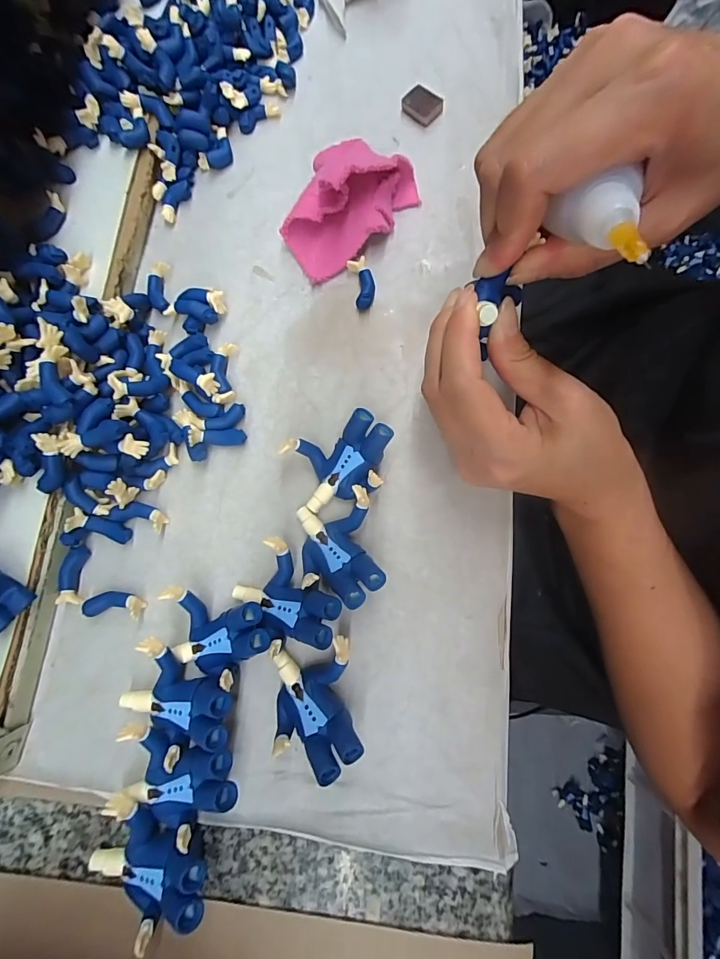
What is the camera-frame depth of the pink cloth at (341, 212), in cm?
23.5
